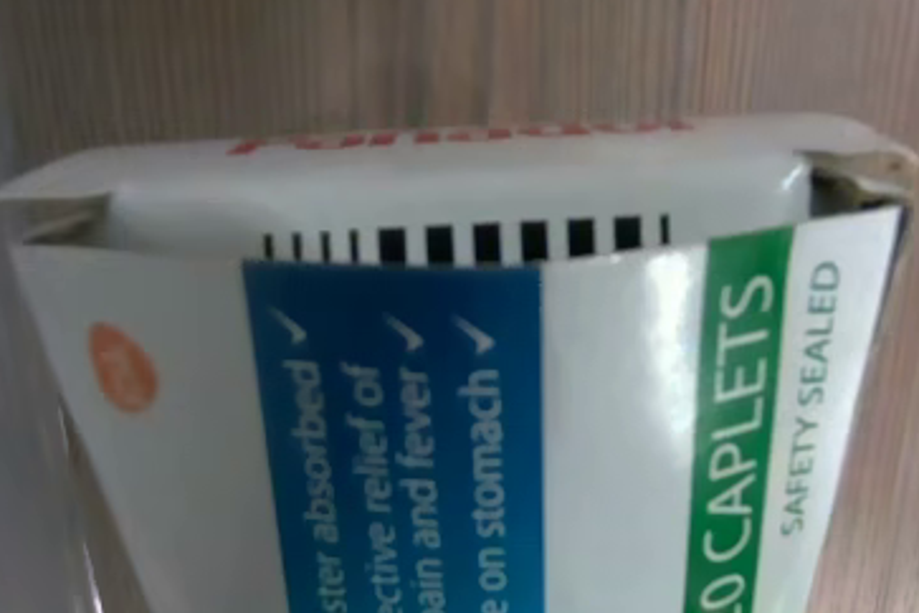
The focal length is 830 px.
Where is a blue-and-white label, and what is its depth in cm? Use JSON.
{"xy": [398, 350], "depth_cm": 4.7}
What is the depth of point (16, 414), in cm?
14.8
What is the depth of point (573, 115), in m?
0.142
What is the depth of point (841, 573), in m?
0.178
